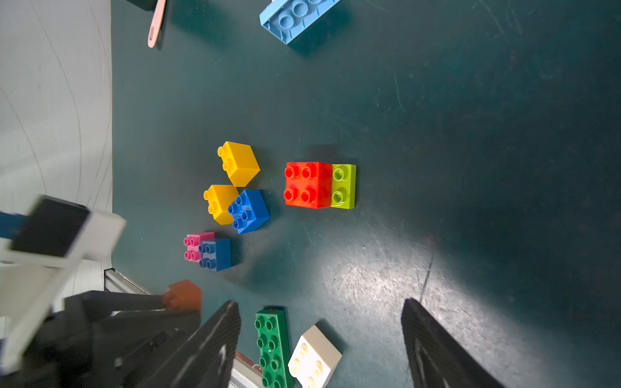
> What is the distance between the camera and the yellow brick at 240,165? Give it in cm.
21.9 centimeters
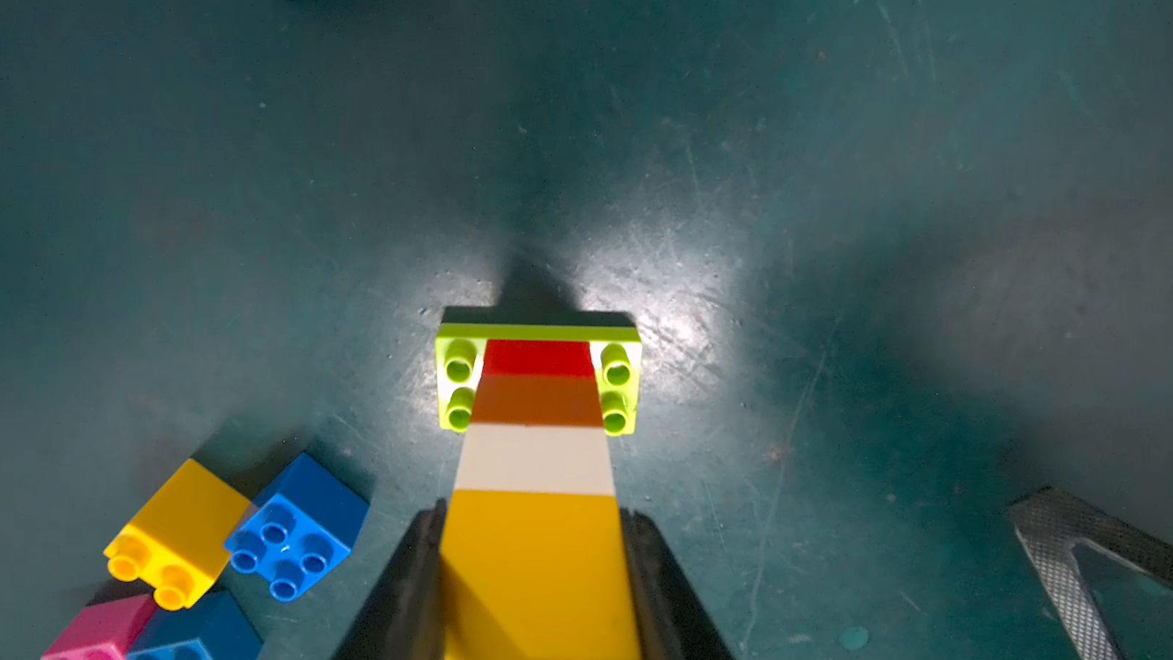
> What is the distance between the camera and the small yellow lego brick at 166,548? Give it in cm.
15.1 centimeters
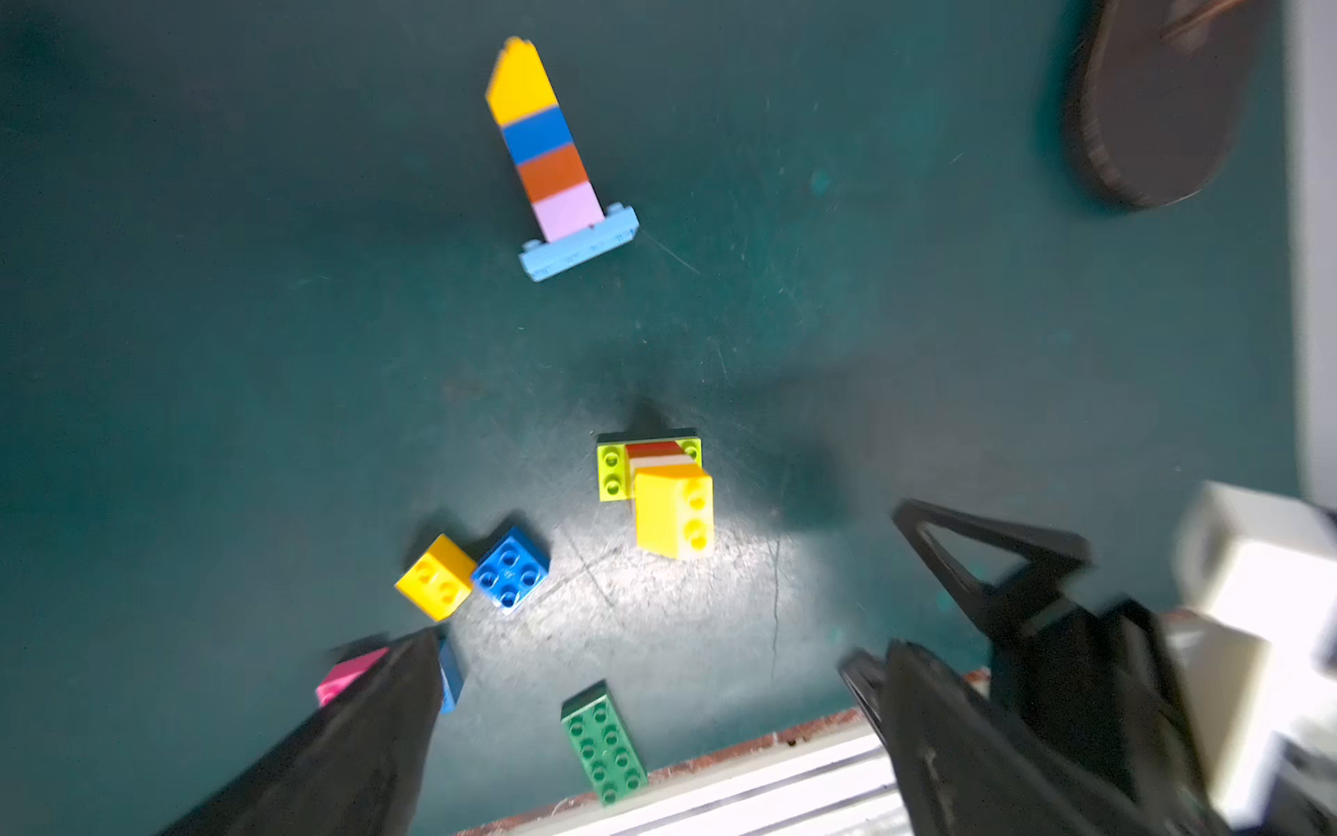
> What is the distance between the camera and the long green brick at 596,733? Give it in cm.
29.5 centimeters
